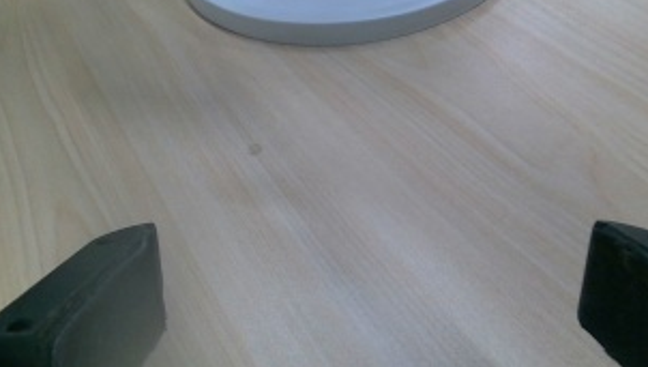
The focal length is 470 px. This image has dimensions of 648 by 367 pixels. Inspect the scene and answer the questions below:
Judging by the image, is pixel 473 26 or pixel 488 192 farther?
pixel 473 26

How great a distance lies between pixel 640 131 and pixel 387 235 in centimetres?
10.9

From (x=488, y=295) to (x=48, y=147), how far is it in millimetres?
199

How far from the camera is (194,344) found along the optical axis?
0.484ft

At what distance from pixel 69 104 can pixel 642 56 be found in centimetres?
26.8

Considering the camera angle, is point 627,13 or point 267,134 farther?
point 627,13

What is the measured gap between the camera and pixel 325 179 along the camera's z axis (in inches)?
7.23

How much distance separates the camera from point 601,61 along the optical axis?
20.7cm

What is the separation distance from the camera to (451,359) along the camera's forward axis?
135mm

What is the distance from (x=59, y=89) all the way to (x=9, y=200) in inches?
2.79

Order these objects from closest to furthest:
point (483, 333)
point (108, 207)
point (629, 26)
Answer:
point (483, 333), point (108, 207), point (629, 26)

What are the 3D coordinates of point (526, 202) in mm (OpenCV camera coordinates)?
(73, 7, 166)

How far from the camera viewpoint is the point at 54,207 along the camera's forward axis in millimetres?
192

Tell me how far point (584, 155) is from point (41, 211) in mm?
217

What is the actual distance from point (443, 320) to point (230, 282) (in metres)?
0.072

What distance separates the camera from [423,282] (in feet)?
0.497

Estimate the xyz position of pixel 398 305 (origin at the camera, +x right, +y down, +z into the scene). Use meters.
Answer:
(0.024, 0.039, 0.148)

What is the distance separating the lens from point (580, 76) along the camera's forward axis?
20.3 cm

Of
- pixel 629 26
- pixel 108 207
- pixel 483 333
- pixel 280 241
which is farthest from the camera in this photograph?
pixel 629 26

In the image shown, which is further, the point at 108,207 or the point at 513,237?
the point at 108,207

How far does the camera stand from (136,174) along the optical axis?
19.8 centimetres

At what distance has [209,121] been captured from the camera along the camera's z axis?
213 millimetres

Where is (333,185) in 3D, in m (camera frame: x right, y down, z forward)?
(0.004, 0.001, 0.182)
